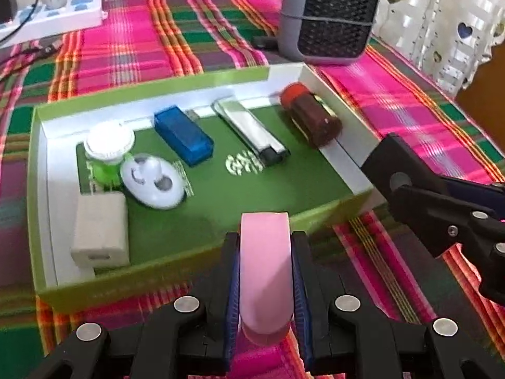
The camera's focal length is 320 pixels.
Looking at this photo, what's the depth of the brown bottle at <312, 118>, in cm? about 24.7 cm
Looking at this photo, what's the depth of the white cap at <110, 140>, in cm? about 18.7 cm
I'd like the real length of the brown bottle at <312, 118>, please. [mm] about 60 mm
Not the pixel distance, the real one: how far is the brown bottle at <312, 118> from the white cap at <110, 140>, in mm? about 150 mm
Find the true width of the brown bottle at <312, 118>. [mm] about 27 mm
